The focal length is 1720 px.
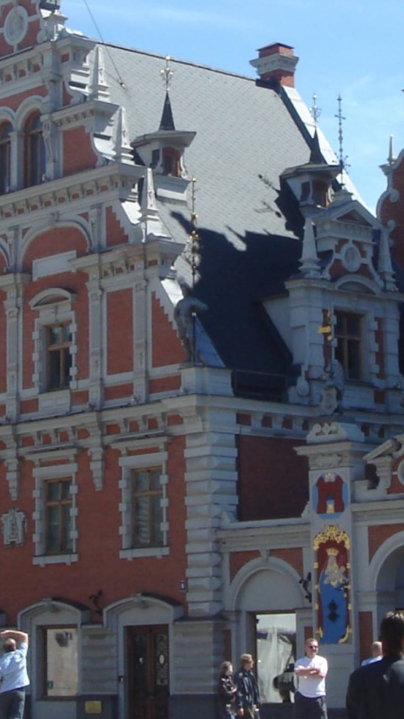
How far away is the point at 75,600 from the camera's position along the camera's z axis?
113 ft

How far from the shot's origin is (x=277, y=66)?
146 feet

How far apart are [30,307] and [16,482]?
3.72 metres

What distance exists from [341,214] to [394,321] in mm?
2634

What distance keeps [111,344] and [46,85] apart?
20.5 feet

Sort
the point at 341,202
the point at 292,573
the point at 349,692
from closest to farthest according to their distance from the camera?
the point at 349,692
the point at 292,573
the point at 341,202

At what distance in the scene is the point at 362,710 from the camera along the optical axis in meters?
9.42

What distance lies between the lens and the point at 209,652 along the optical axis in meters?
31.8

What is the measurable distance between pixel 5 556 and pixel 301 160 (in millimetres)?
12189

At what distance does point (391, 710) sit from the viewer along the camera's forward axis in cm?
925

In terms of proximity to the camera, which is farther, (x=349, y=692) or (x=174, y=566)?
(x=174, y=566)

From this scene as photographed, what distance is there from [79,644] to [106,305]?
22.4 ft

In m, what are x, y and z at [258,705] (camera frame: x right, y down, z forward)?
(0.99, 6.09, 30.21)

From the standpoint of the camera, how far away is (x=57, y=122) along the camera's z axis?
36330 mm

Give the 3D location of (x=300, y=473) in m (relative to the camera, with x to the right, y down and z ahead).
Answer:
(1.97, 2.27, 34.21)

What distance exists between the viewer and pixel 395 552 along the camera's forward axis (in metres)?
29.1

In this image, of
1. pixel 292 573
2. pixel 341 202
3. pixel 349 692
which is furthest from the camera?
pixel 341 202

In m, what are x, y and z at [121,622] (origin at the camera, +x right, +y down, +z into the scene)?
(-1.58, 5.16, 33.66)

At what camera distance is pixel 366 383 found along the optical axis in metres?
35.6

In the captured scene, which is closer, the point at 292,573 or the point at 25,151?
the point at 292,573

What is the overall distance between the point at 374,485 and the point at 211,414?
3.85 m

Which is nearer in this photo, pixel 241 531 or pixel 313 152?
pixel 241 531

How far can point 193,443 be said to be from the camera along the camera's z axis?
3241 cm
